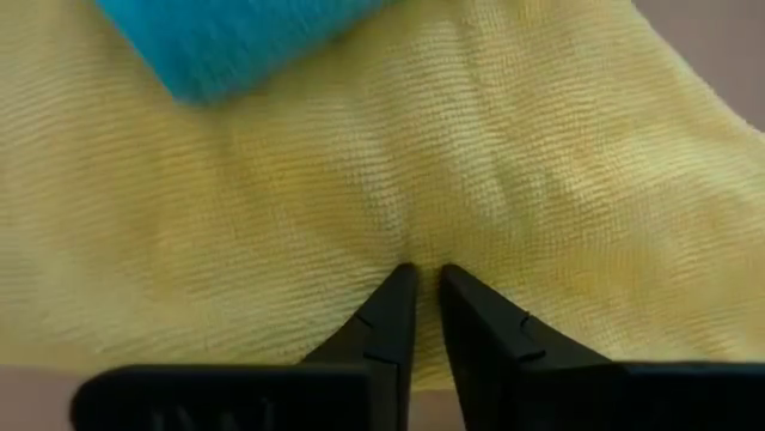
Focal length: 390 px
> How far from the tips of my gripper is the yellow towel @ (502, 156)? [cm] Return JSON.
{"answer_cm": 4.2}
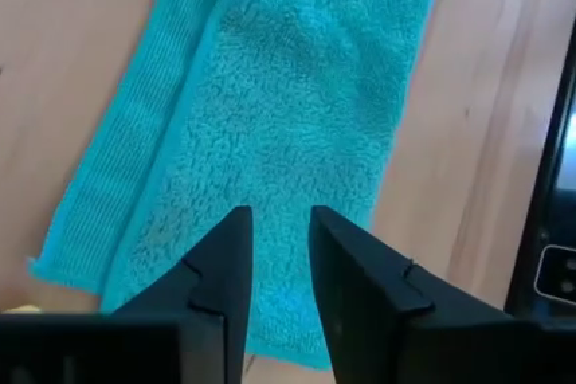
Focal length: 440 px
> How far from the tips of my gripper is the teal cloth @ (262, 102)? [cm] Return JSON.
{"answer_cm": 12.1}
